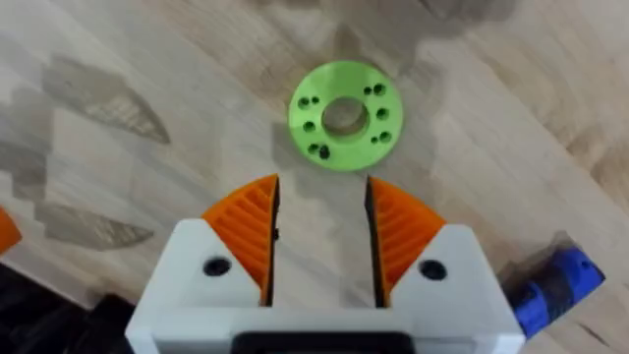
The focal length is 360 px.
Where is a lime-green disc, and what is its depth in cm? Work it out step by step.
Location: (341, 79)
Edge pixels: (289, 116), (402, 116)
Apparent size = 402 - 289 = 113 px
True size: about 8.6 cm
Distance from the camera = focal length * true size / apparent size = 360 * 8.6 / 113 = 27.4 cm
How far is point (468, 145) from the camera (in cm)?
30.4
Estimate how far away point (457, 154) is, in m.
0.308
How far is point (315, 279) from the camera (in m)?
0.367
